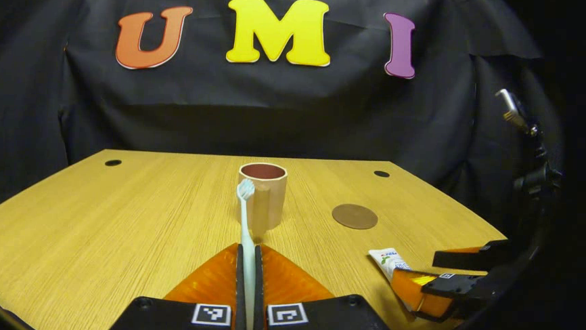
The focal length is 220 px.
By my estimate, point 220,248 is 26.6 centimetres from the camera.
Checking the beige cup at 264,197 against the coaster at 354,216, the one with less depth is the beige cup.
A string stretched from the beige cup at 264,197 to the coaster at 354,216 would measure 20.2 centimetres.
The distance from the camera to the toothpaste tube at 388,260 is 24.1 centimetres.
The segment joining point 316,179 and the toothpaste tube at 388,260 has a length of 33.3 centimetres.
Behind point 73,167, at a greater camera distance, sits point 239,49, by 20.0 centimetres.
